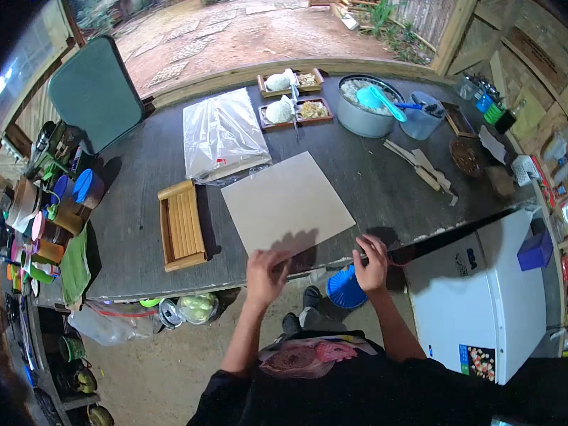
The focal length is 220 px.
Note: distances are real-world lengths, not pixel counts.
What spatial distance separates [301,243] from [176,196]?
0.402 metres

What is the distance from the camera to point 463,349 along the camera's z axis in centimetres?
69.0

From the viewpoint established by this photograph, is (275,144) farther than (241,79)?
No

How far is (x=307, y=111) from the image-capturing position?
70.4 cm

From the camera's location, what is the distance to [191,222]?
57.8 centimetres

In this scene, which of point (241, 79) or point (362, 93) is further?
point (241, 79)

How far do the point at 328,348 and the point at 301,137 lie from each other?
23.85 inches

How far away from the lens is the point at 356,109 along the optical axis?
0.590 meters

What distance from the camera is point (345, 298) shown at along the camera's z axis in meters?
1.120

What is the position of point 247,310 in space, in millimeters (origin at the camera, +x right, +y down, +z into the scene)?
(-79, 202, 418)

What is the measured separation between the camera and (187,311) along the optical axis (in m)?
1.066

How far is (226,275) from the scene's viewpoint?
1.752 ft

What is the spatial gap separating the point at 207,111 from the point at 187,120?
0.084 metres

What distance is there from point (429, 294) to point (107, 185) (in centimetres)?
179.8

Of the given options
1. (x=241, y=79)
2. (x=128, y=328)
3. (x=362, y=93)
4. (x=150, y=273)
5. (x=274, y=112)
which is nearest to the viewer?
(x=150, y=273)

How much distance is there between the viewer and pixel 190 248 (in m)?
0.554

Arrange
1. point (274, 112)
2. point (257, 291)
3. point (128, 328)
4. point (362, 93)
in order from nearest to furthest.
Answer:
1. point (257, 291)
2. point (362, 93)
3. point (274, 112)
4. point (128, 328)

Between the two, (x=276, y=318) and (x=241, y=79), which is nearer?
(x=241, y=79)

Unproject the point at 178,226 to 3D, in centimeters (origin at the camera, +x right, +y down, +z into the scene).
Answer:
(-30.6, 3.5, 57.9)

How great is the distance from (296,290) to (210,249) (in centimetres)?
98.5

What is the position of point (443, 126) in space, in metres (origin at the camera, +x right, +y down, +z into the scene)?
(0.676, -0.384, 0.699)

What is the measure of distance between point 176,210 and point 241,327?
0.388 meters

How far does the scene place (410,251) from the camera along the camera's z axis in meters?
1.086
